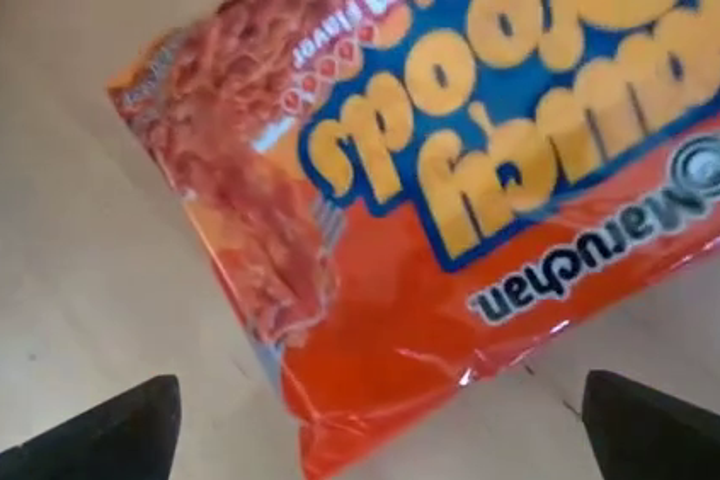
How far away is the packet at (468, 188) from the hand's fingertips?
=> 44 millimeters
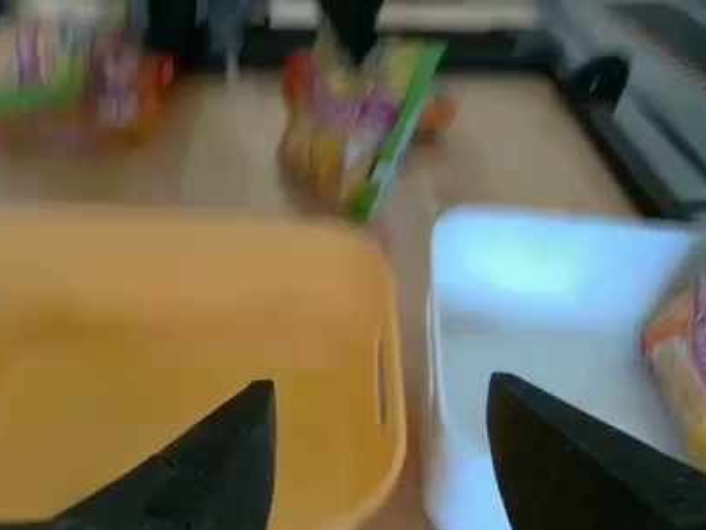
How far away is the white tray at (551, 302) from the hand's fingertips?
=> 255 millimeters
